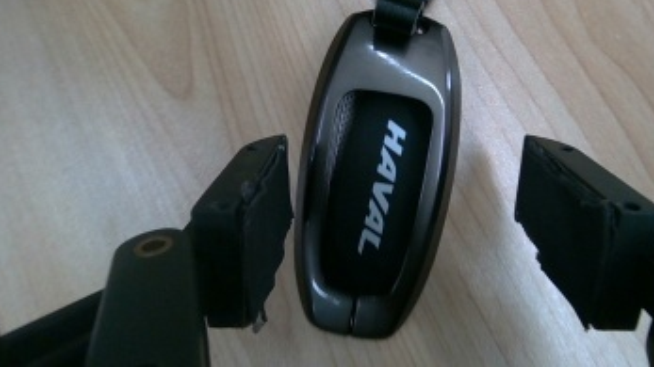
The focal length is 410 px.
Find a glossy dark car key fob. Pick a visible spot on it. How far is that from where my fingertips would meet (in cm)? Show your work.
Where the fingertips would meet: pixel (401, 164), depth ≈ 11.2 cm
Glossy dark car key fob: pixel (385, 113), depth ≈ 11.1 cm
Ahead = object depth − fingertip depth = 11.1 − 11.2 = -0.1 cm
Right of the fingertips ≈ -0.4 cm
Down from the fingertips ≈ -1.4 cm
Total distance = √(ahead² + right² + down²) = √((-0.1)² + (-0.4)² + (-1.4)²) = 1.5 cm
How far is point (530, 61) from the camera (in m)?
0.13
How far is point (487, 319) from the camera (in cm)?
12.0
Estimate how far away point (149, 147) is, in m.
0.13
